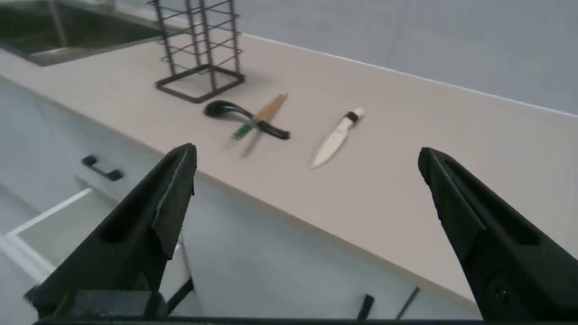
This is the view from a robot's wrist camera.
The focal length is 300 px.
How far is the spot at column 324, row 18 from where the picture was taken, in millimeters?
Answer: 805
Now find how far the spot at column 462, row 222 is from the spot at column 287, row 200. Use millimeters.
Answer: 303
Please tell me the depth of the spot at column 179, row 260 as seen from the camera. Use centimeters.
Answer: 67.4
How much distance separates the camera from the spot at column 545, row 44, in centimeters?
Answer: 63.1
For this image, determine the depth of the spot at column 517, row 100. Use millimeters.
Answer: 703
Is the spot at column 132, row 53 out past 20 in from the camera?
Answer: Yes.
